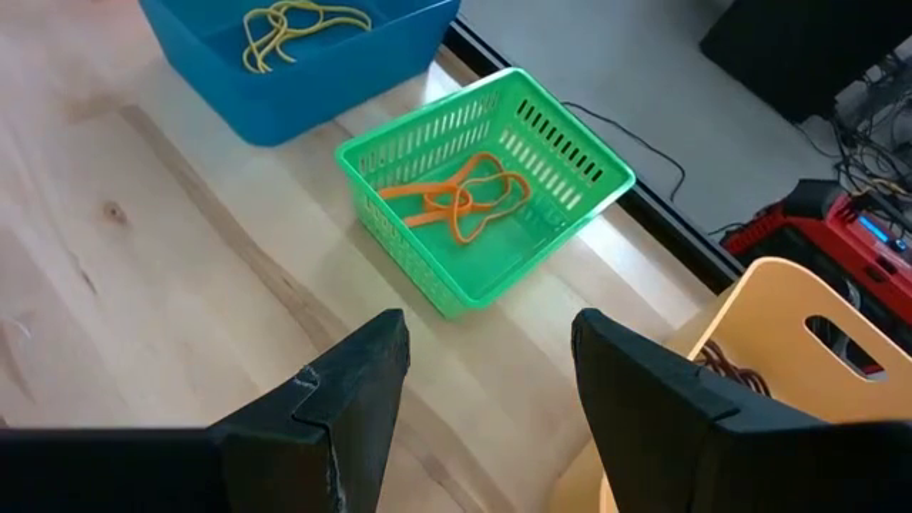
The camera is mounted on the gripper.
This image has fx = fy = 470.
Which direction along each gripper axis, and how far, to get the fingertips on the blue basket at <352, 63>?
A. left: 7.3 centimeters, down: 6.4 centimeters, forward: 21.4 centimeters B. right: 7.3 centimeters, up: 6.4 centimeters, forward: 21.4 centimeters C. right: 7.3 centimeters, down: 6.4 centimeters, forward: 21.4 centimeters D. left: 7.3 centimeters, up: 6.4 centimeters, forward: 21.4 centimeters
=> D
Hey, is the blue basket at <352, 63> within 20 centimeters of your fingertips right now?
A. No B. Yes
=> A
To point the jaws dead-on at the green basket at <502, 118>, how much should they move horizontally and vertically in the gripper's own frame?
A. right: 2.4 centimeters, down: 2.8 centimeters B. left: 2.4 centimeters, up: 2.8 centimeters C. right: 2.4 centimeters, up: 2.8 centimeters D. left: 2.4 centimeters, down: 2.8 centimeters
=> C
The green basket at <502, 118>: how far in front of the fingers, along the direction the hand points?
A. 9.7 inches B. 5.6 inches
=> A
